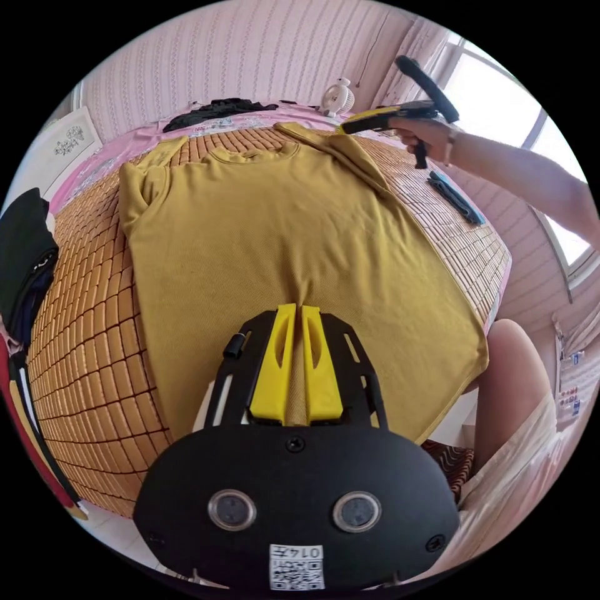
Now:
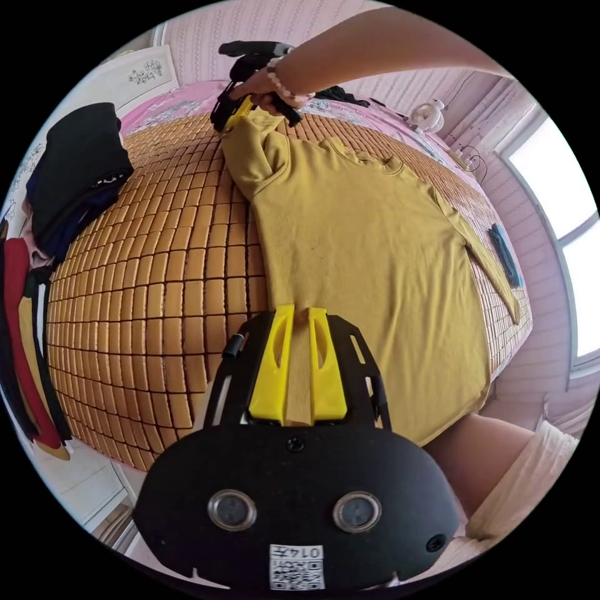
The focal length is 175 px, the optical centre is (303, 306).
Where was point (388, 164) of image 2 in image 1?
[282, 150]
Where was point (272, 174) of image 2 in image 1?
[146, 209]
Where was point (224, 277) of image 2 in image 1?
[116, 324]
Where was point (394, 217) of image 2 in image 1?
[288, 197]
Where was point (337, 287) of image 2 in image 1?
[212, 297]
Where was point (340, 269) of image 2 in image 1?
[214, 275]
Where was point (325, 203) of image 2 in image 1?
[199, 214]
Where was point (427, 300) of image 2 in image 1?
[348, 272]
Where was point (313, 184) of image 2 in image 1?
[189, 201]
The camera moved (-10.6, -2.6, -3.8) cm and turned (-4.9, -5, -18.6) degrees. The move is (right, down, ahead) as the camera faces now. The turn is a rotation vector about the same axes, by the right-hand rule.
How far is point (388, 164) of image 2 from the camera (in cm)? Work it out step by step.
Match in image 1: (282, 150)
Lens distortion: too large to triangulate
Estimated depth ≈ 31.3 cm
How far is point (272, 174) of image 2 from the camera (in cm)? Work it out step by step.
Match in image 1: (146, 209)
Lens distortion: too large to triangulate
Estimated depth ≈ 20.9 cm
